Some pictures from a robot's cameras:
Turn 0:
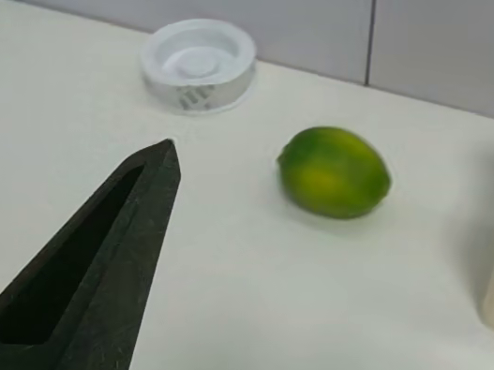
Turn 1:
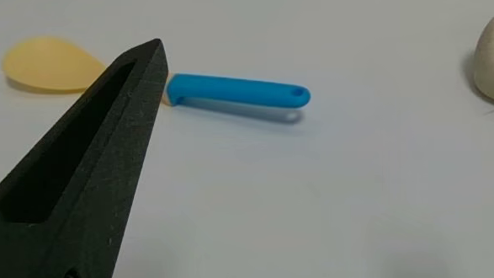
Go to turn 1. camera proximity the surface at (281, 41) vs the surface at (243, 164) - The surface at (243, 164)
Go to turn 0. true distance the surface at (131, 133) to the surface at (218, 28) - 5.4 in
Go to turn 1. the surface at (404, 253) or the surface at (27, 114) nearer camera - The surface at (404, 253)
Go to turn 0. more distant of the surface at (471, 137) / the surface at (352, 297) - The surface at (471, 137)
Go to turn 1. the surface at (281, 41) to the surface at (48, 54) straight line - 5.4 in
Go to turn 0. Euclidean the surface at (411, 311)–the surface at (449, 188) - 5.0 in
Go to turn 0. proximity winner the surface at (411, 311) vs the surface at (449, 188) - The surface at (411, 311)
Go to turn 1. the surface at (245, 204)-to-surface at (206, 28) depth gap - 4.2 in
